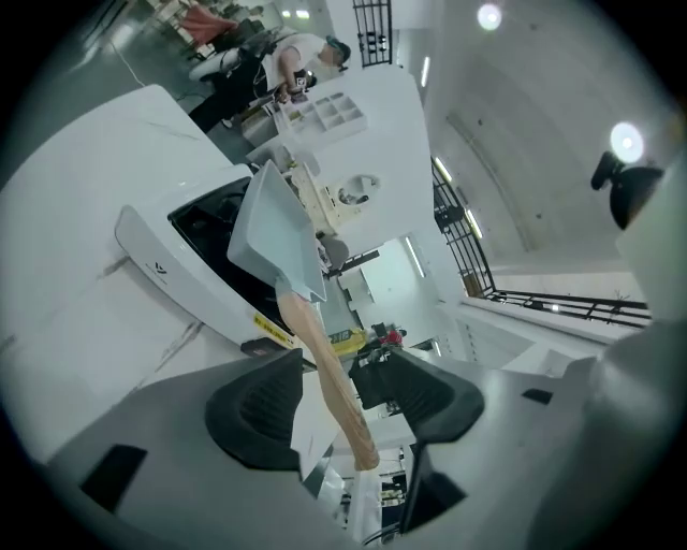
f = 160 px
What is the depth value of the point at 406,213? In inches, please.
That's 81.0 in.
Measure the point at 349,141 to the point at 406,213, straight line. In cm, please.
Roughly 146.2 cm in a straight line.
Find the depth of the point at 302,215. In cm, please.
Maybe 30.7 cm.
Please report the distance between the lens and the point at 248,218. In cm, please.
13.3 cm or so.
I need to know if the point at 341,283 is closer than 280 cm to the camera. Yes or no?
No
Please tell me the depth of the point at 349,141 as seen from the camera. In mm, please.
Roughly 2114 mm.
